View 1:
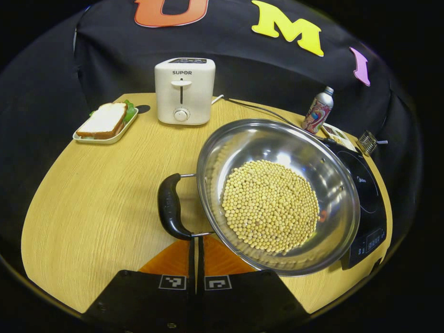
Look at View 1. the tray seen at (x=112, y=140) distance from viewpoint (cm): 23.8
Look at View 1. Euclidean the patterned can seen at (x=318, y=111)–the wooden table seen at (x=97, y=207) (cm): 56.5
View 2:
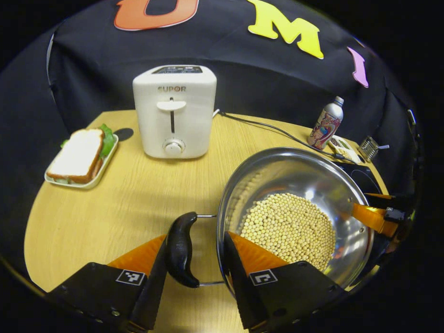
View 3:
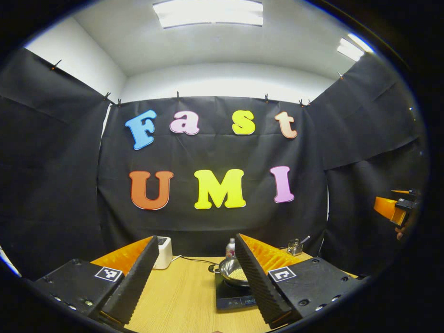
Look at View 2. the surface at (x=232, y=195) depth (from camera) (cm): 16.1
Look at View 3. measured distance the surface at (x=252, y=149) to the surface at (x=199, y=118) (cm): 54.7
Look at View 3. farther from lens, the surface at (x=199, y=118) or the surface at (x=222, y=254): surface at (x=199, y=118)
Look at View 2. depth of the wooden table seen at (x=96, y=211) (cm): 15.2
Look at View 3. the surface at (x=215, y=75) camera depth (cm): 190.6
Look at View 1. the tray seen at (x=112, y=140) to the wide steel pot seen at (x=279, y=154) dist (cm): 32.7
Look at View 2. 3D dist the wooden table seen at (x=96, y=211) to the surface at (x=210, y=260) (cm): 17.2
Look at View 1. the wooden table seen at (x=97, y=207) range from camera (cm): 16.1
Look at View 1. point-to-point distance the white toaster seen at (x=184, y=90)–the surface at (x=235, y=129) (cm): 13.3
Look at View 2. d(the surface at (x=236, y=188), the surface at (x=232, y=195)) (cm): 1.0
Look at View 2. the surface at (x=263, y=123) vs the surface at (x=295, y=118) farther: surface at (x=295, y=118)
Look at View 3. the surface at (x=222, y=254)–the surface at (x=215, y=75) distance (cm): 242.6
